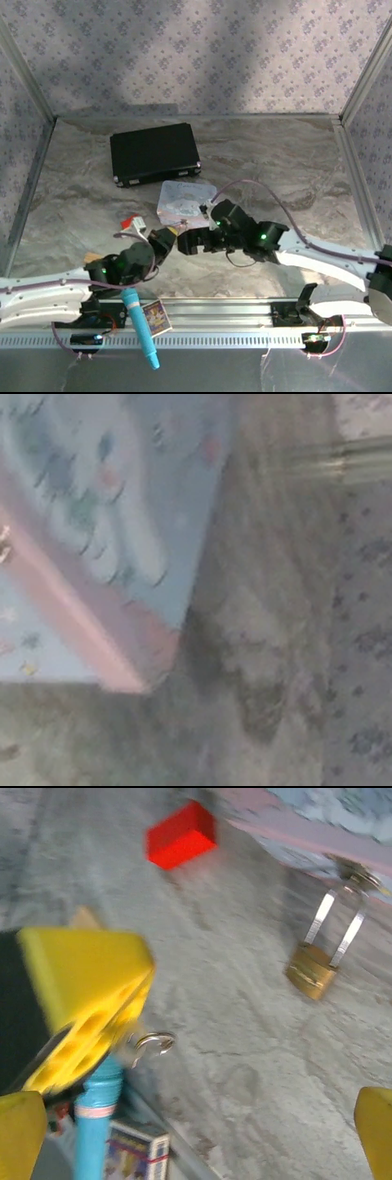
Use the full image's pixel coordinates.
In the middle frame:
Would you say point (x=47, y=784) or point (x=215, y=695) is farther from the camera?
point (x=215, y=695)
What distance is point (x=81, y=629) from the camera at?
around 19.5 centimetres
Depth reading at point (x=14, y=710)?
around 27.7 centimetres
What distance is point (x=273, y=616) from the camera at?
around 58.2 centimetres
